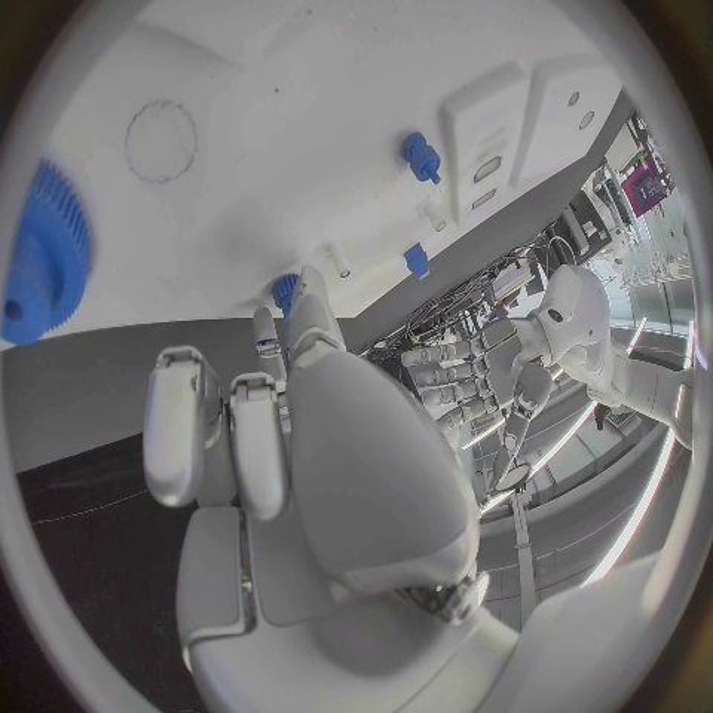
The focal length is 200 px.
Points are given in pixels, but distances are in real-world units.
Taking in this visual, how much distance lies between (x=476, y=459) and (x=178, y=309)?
5.207 meters

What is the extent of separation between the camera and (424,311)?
1.768 ft

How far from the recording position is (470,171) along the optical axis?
9.2 centimetres

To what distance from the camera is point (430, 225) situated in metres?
0.151

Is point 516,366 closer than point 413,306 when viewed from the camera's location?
Yes

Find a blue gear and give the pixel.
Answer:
(45, 253)

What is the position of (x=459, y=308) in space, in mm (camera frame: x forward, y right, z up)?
(600, 364, 127)

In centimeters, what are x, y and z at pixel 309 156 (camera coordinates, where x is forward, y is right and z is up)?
(6.3, -1.6, 6.3)

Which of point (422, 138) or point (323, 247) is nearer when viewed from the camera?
point (422, 138)

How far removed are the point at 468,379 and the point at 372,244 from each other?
179 mm

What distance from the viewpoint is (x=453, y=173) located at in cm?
9.5

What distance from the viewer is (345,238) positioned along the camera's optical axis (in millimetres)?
122

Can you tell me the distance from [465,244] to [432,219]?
0.159 m

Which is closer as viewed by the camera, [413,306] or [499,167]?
[499,167]

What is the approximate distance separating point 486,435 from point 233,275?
5259 millimetres

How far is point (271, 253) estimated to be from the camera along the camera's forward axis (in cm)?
10.0

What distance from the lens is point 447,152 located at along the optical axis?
3.27 inches

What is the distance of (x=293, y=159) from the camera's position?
0.061 metres
